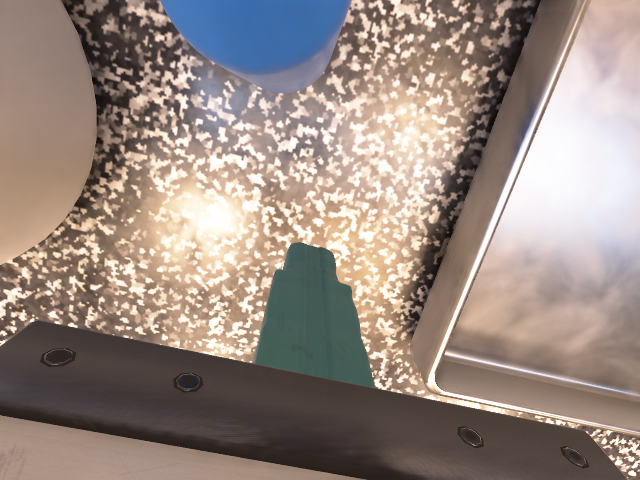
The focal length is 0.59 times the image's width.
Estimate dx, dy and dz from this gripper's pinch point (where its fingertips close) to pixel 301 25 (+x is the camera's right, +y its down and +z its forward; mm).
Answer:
(1, -80, -65)

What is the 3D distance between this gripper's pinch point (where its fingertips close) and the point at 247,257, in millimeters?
137

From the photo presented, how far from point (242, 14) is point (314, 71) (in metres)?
0.091

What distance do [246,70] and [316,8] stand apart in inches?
1.31

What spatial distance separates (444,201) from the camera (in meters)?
0.301

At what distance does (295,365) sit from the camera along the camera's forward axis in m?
0.092

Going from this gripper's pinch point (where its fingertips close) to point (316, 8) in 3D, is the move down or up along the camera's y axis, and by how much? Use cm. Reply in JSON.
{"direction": "up", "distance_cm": 8.4}

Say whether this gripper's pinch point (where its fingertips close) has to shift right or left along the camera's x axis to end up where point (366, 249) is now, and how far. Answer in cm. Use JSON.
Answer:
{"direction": "right", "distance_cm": 4.4}

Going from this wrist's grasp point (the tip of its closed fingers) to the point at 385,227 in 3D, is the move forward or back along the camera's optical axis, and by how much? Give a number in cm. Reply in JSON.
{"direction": "forward", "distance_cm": 12.1}

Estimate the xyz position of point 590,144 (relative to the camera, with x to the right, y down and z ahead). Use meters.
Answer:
(0.190, -0.067, 0.272)

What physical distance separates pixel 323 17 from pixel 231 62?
0.113 feet

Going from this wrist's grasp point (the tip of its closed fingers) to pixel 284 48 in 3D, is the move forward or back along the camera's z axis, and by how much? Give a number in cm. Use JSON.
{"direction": "back", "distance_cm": 5.9}

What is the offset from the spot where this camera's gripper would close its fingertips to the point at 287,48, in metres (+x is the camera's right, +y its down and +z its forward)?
(-0.004, -0.076, -0.058)

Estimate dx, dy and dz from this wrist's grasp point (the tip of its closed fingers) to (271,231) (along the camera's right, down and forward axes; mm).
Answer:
(-32, -20, 120)

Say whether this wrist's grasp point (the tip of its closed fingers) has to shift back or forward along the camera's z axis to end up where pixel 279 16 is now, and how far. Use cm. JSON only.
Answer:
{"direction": "back", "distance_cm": 7.3}

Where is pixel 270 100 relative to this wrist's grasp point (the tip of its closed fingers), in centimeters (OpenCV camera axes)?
(-2.9, -11.3, 9.0)

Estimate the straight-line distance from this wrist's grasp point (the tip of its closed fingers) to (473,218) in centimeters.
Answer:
14.0

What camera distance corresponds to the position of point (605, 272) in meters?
0.303

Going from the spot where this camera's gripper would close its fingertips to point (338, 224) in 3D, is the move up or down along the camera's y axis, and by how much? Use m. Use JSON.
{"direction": "up", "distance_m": 0.026}

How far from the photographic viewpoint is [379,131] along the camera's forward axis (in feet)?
0.931
